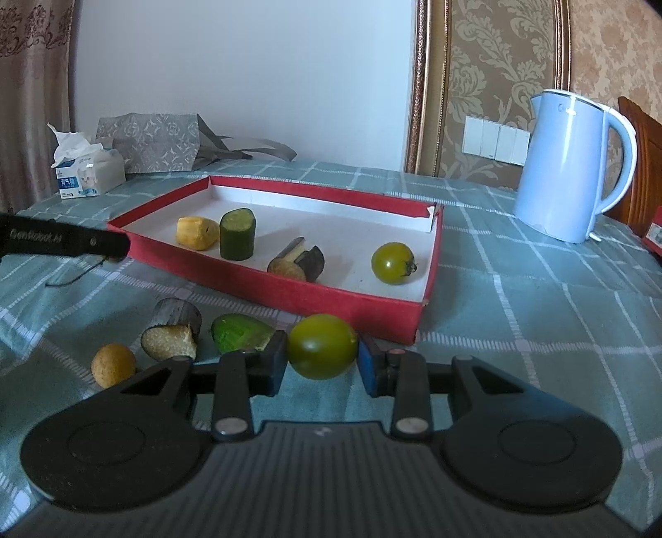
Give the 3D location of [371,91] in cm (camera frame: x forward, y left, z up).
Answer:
(69.3, -12.6, 43.4)

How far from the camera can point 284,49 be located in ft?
2.208

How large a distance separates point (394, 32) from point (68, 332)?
85.4cm

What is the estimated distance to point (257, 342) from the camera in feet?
0.535

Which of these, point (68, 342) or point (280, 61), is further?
point (280, 61)

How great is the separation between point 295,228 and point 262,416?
22.8 cm

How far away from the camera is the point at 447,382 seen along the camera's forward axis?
8.4 cm

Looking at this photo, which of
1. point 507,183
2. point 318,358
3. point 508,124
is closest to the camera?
point 318,358

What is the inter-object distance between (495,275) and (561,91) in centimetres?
33.8

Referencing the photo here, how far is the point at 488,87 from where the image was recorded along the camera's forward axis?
549 mm

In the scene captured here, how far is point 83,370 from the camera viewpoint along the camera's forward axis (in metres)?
0.151

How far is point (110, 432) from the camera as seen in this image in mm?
45

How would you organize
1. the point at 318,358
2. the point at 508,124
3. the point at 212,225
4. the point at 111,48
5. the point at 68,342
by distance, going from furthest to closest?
the point at 111,48 → the point at 508,124 → the point at 212,225 → the point at 68,342 → the point at 318,358

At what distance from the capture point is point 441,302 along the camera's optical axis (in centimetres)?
23.8

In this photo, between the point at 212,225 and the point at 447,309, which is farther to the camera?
the point at 212,225

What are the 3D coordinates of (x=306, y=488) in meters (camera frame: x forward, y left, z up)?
(0.040, 0.002, -0.037)

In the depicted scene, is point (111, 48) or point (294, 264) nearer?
point (294, 264)

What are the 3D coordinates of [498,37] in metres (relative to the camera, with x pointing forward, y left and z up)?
(0.480, -0.407, 0.520)

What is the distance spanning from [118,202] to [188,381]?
47.7cm

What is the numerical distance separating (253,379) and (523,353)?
0.647ft

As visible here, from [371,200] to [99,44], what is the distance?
1.209m

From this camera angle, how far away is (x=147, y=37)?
0.686 m

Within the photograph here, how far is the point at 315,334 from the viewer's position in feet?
0.424
